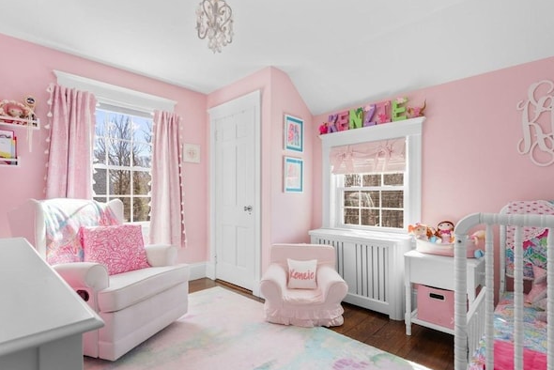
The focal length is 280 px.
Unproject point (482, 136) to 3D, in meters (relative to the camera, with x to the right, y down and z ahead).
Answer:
(1.73, -0.41, 2.35)

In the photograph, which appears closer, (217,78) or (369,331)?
(369,331)

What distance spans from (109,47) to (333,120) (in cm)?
241

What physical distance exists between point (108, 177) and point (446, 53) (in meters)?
3.56

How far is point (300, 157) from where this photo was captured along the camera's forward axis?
342cm

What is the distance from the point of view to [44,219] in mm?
2158

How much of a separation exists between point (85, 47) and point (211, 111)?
4.86 ft

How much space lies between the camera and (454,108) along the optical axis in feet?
8.21

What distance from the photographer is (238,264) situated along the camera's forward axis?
3458 millimetres

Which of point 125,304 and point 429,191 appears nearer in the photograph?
point 125,304

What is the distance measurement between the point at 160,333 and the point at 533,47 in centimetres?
363

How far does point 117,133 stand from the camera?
3.28m

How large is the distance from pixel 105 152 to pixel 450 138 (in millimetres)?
3514

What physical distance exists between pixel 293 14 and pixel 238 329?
2570 millimetres

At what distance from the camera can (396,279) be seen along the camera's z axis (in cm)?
253

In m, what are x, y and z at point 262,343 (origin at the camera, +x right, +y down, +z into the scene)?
(-0.11, 1.20, 2.14)

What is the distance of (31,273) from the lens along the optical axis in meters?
0.74

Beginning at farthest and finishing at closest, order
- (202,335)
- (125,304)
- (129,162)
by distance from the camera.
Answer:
(129,162) → (202,335) → (125,304)

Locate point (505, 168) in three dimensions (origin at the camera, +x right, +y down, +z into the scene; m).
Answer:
(1.84, -0.13, 2.23)

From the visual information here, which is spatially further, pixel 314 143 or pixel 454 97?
pixel 314 143

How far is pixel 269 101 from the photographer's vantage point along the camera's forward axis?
308cm

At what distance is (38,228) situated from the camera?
2.11m

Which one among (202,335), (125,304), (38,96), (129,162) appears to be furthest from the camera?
(129,162)
